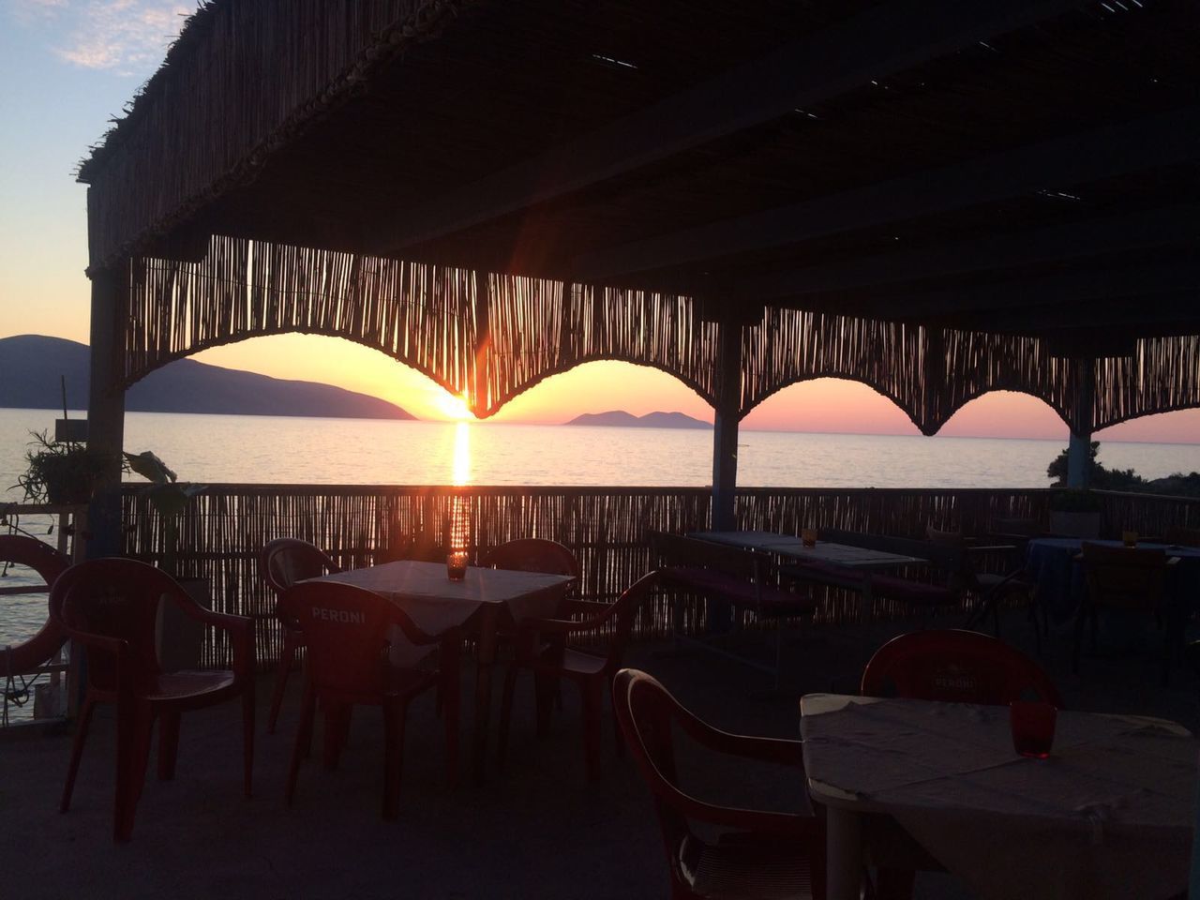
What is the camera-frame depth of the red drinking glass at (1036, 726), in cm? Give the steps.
Edges: (1033, 701), (1033, 758)
Actual span parallel to the image plane: about 12.9 cm
Span in pixels = 758 - 701 = 57 px
Focal length: about 930 px
Distance from the camera = focal length * actual span / span in pixels = 930 * 12.9 / 57 = 210.5 cm
